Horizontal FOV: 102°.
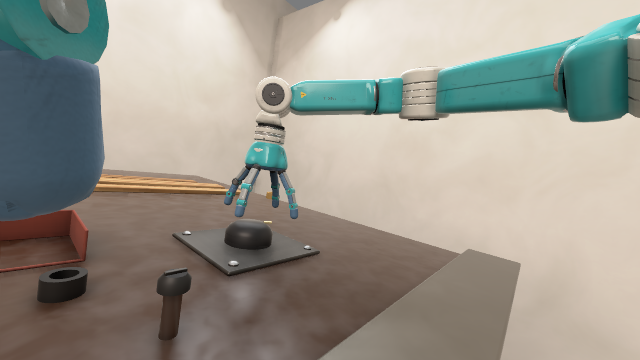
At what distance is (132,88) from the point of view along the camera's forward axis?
1731 mm

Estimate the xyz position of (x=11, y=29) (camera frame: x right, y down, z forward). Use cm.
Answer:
(-2.8, -1.4, 2.3)

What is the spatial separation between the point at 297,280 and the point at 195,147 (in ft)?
6.579

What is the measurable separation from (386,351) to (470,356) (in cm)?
8.8

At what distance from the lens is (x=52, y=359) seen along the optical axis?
20.0 centimetres

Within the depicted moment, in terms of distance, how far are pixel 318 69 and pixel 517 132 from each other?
1480 millimetres

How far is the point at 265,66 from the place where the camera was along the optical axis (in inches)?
97.89

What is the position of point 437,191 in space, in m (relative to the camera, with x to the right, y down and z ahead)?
(0.679, 0.066, 1.494)

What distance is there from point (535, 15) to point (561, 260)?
116.0 cm

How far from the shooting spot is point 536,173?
3.997 feet

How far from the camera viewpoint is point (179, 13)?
1.875 metres

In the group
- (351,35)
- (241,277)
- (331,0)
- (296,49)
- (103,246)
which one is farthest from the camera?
(296,49)

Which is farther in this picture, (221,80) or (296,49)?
(296,49)

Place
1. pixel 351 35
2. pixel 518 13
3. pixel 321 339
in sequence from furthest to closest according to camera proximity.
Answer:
pixel 351 35, pixel 518 13, pixel 321 339

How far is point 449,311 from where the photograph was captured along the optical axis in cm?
34.2

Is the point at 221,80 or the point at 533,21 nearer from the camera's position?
the point at 533,21

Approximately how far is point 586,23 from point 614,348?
1367 mm

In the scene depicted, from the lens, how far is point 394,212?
165.3cm

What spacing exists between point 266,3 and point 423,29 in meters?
1.556

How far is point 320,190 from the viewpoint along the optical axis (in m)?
2.055

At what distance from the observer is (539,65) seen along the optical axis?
0.309 m

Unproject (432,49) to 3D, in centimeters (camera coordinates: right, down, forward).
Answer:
(67.8, -78.7, 155.9)
